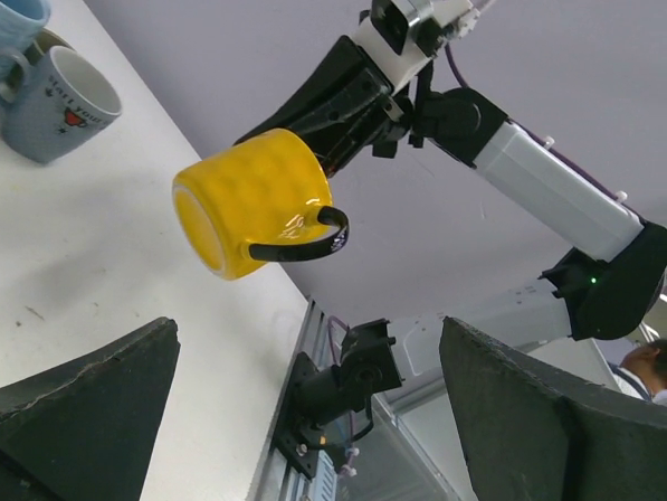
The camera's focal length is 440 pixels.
If the image were wrongly displayed as its mirror image, which way would one look from the light blue cup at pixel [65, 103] to find the yellow mug, left or right?
A: left
B: right
Answer:
A: left
Turn this photo upside down. Is the gripper then to the left or right of the light blue cup?
A: left
B: right
Answer:
A: left
A horizontal line sweeps up the photo from the bottom edge. Which of the light blue cup or the yellow mug does it touch first?
A: the light blue cup
B: the yellow mug
Answer:
B: the yellow mug
